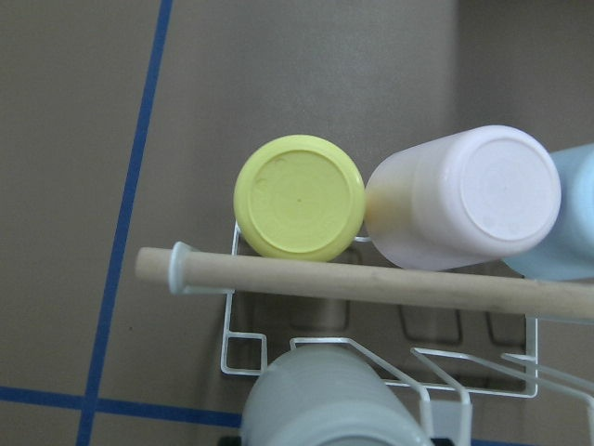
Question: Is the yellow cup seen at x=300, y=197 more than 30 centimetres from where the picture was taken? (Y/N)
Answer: N

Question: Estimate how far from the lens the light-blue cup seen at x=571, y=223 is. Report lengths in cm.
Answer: 19 centimetres

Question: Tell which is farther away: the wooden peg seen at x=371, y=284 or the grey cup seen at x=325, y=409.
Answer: the wooden peg

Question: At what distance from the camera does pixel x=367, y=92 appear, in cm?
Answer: 36 centimetres

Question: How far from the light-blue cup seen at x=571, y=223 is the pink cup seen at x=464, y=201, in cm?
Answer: 5 centimetres

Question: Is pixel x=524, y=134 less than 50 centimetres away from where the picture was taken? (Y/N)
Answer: Y

